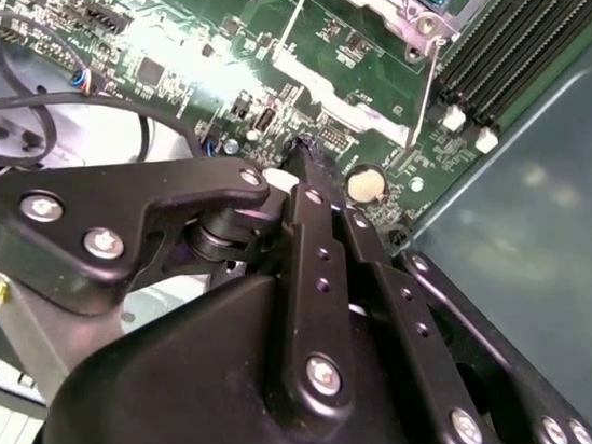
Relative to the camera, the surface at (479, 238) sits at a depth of 23.4 centimeters.
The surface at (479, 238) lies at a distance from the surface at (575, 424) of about 15.4 centimeters.
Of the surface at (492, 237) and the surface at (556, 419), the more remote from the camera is the surface at (492, 237).
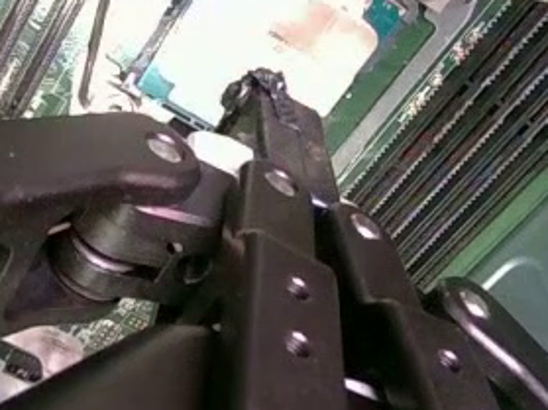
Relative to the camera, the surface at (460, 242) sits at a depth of 23.1 centimeters.
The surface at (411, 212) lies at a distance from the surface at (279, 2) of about 7.4 centimeters.
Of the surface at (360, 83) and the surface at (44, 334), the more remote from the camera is the surface at (44, 334).
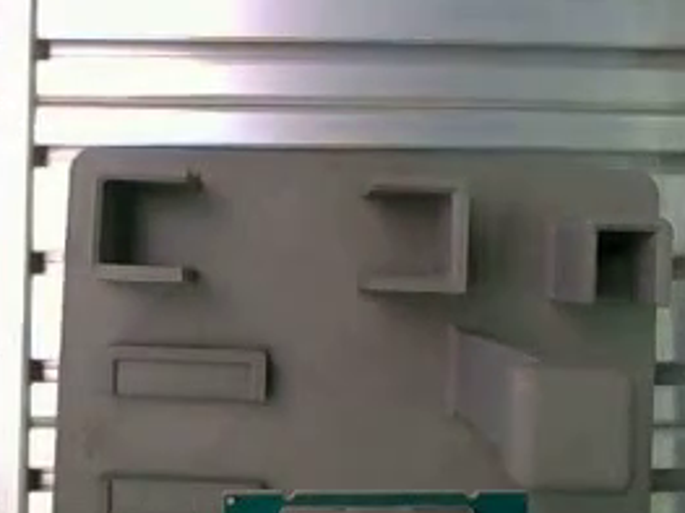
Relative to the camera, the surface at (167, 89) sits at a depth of 38.3 centimeters.
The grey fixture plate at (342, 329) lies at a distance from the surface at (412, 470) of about 5.7 centimeters.
